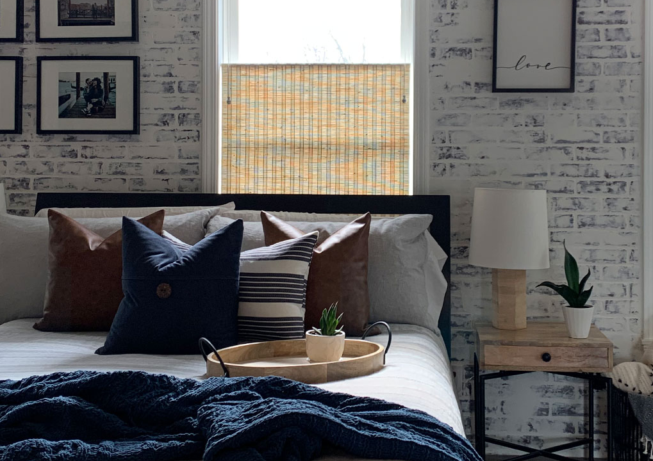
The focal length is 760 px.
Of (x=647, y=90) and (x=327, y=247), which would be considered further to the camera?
(x=647, y=90)

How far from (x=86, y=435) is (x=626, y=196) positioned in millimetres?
2749

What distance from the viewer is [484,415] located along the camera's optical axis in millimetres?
3510

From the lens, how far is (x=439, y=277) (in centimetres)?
329

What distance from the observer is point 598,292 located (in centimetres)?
356

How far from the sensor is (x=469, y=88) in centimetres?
359

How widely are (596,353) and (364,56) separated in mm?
1749

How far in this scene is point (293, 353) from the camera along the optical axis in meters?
2.47

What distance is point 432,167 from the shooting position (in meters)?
3.61

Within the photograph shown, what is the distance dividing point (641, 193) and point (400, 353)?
1.67 meters

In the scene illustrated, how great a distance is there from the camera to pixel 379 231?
3.12 meters

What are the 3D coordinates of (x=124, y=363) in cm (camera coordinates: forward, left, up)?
(235, 62, -41)

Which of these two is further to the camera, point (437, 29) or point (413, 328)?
point (437, 29)

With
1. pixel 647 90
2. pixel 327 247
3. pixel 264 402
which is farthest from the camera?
pixel 647 90

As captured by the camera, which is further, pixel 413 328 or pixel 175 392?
pixel 413 328

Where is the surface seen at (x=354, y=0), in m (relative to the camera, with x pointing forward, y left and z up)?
(3.74, -0.14, 1.13)

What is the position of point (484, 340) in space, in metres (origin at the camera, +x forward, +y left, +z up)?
(3.15, -0.65, -0.45)

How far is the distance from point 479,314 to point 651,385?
81 centimetres

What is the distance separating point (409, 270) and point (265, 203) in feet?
2.75

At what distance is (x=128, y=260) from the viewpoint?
2.61 metres

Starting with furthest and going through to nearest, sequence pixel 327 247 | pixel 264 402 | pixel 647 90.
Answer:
pixel 647 90 > pixel 327 247 > pixel 264 402

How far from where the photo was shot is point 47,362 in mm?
2339

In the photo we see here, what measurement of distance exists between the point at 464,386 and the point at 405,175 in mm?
1046
